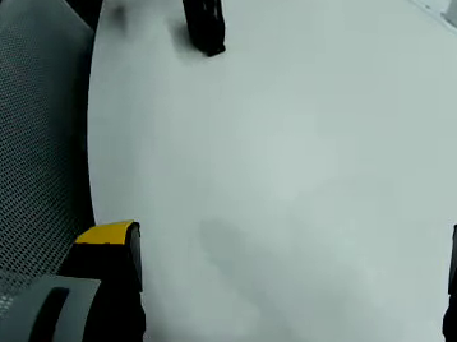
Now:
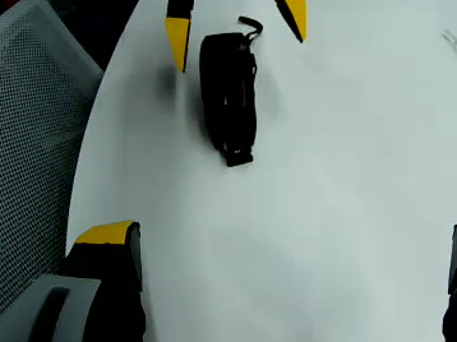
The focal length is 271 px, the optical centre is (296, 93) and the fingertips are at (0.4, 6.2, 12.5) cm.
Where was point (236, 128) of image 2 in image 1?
[211, 33]
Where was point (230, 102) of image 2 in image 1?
[207, 9]
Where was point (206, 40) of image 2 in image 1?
out of view
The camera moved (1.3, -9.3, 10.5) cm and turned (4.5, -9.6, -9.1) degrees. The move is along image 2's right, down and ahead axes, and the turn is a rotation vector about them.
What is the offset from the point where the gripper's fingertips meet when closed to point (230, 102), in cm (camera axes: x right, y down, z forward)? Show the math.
Match in image 1: (207, 9)
Lens distortion: too large to triangulate
Depth by eye ≈ 21.7 cm
Right of the camera ≈ -5.5 cm
Down from the camera ≈ 0.8 cm
Offset = (right, down, depth) - fingertips = (-5.5, 0.8, 21.7) - (0.4, 6.2, 12.5) = (-5.9, -5.4, 9.2) cm
If I closed now, would that point be between the fingertips? no
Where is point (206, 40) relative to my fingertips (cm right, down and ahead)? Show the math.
Match in image 1: out of view, so can't triangulate
Depth by eye ≈ 24.1 cm
Right of the camera ≈ -8.5 cm
Down from the camera ≈ -5.0 cm
Offset = (right, down, depth) - fingertips = (-8.5, -5.0, 24.1) - (0.4, 6.2, 12.5) = (-8.9, -11.2, 11.6) cm
If I closed now, would that point be between the fingertips? no
